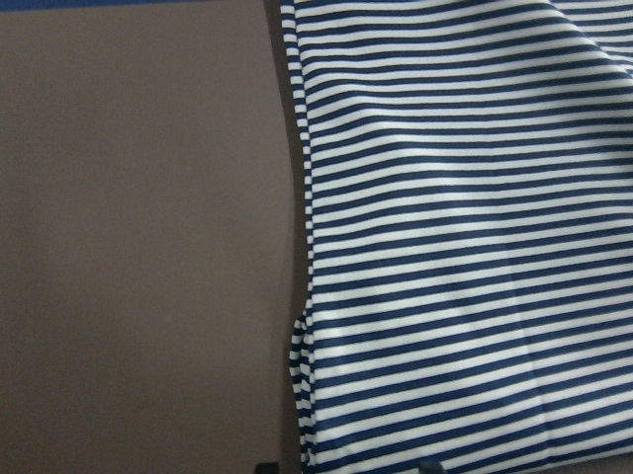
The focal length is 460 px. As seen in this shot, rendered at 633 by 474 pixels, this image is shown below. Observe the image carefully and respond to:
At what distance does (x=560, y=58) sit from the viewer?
0.213m

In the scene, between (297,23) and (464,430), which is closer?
(464,430)

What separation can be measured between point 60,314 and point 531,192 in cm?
20.0

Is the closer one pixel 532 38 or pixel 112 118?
pixel 112 118

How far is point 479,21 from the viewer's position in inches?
8.65

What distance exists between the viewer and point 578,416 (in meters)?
0.185

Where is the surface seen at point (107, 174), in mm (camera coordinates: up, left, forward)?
(26, 84, 185)

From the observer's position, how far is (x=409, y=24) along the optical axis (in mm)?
219

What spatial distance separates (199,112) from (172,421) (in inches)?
4.87

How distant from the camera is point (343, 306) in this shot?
0.182m

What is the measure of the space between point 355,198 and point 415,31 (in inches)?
3.59

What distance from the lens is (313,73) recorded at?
206 millimetres

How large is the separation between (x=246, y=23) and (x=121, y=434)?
17.6 cm

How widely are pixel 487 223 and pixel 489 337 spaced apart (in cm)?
4.8

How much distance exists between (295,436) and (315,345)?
0.035 meters

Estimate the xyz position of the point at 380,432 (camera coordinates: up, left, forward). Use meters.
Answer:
(-0.073, -0.024, 0.173)

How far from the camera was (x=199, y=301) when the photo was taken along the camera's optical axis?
0.179m

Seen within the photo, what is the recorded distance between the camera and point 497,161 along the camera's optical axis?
20.5 centimetres

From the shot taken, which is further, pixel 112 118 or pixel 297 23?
pixel 297 23

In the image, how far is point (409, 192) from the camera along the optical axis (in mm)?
193

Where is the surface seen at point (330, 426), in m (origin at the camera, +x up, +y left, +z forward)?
(-0.070, -0.005, 0.172)
